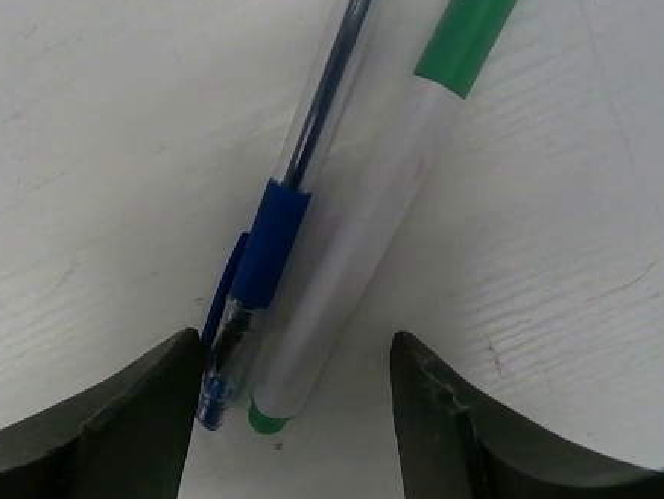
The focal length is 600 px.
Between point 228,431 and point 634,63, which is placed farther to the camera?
point 228,431

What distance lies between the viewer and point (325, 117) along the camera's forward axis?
0.451ft

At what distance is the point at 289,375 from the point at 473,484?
3.12 inches

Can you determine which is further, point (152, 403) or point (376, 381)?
point (376, 381)

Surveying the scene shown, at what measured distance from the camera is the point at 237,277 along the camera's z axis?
14.3 centimetres

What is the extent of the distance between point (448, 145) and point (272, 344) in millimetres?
64

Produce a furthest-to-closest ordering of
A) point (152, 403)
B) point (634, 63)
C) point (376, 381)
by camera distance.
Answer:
point (376, 381) → point (634, 63) → point (152, 403)

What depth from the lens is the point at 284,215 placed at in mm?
138

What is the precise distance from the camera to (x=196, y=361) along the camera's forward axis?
14.5 centimetres

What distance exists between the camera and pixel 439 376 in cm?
11.2

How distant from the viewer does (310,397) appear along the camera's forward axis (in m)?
0.155

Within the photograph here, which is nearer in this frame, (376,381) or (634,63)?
(634,63)

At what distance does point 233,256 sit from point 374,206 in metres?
0.037

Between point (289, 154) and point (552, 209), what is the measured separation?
0.205 ft

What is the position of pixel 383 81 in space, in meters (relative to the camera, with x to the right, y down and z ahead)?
(0.012, -0.038, 0.137)

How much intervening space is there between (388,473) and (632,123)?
0.105 m

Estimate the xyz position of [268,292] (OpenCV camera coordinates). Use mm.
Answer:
(-15, 11, 143)

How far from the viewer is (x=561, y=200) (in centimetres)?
13.9

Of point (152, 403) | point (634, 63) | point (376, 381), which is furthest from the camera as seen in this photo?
point (376, 381)

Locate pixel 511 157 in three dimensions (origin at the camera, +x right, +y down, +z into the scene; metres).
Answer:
(0.041, -0.021, 0.138)

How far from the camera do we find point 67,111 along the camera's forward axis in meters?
0.144

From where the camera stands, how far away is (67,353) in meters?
0.158

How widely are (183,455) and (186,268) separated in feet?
0.150
